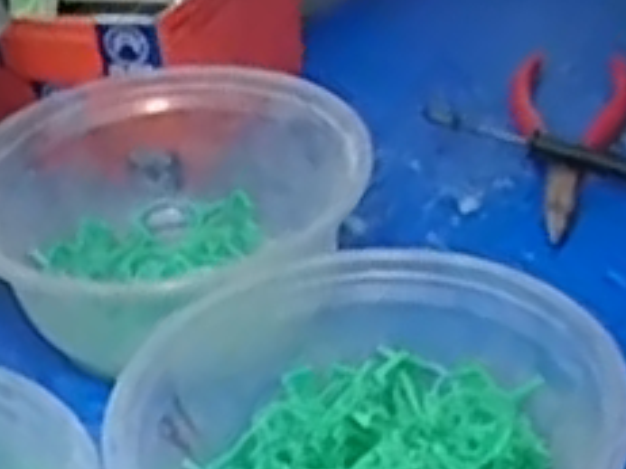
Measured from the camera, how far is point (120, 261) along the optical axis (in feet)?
1.72

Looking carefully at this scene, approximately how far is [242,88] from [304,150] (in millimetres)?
33

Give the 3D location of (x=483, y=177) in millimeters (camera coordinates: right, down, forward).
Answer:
(67, -22, 590)

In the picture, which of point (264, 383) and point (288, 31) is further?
point (288, 31)

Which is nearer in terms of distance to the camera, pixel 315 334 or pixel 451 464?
pixel 451 464

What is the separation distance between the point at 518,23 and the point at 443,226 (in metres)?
0.18

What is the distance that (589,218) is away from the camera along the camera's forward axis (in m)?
0.57

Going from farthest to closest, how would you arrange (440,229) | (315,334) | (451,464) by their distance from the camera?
(440,229)
(315,334)
(451,464)

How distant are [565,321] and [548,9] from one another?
33.9cm

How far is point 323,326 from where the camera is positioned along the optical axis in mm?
455

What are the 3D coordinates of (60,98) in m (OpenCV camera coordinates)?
(-0.092, -0.050, 0.563)

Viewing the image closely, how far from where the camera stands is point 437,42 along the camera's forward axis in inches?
27.60

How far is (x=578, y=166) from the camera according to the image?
574mm

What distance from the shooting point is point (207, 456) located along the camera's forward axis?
430 millimetres

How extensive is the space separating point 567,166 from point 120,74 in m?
0.17

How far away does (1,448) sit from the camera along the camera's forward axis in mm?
420

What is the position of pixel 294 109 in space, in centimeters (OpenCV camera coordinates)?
(-0.7, -4.5, 54.4)

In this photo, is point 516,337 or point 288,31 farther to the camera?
point 288,31

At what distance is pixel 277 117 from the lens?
552 mm

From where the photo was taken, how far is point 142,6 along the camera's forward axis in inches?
26.68

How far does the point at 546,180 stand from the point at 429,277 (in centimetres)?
14.2

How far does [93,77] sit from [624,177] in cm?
20.3

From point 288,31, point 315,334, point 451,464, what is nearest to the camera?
point 451,464
